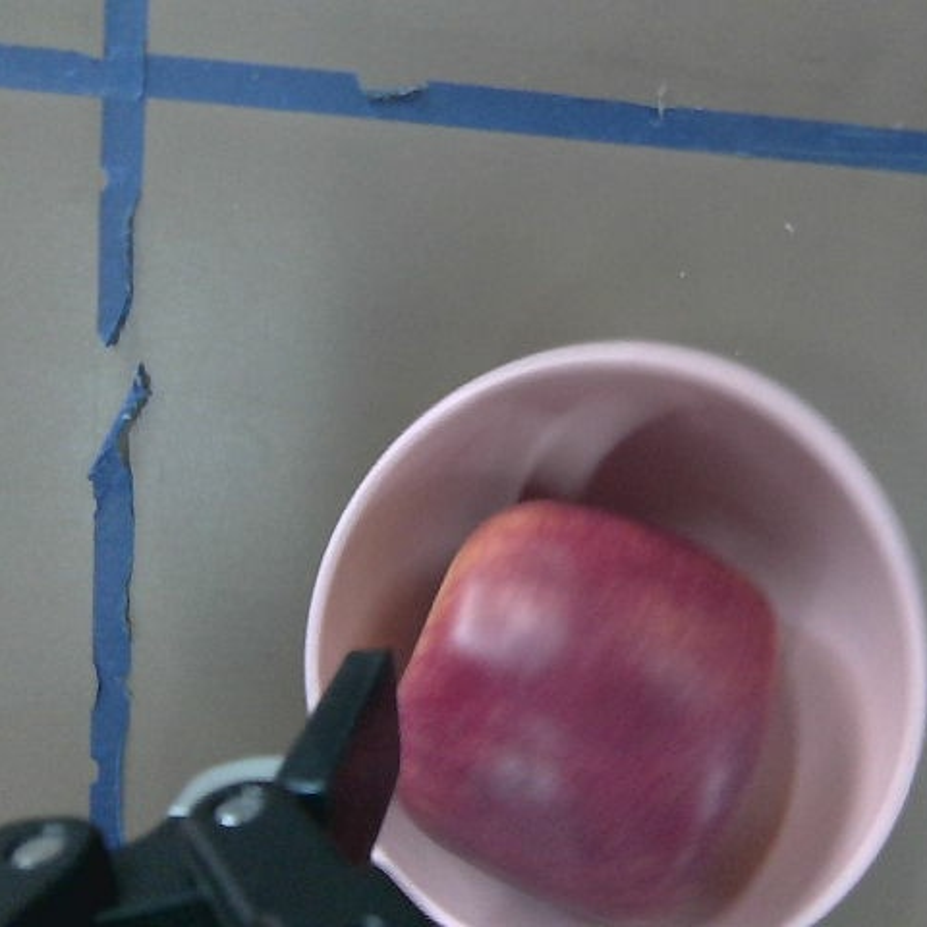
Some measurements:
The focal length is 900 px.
What lateral offset separates the apple near x=586, y=686 from the gripper's fingertips, in millimeters? A rough figure will do.
Left 14 mm

I need the approach-axis distance from the fingertips to the apple near x=586, y=686. In millimeters, please. A rough figure will do.
8 mm

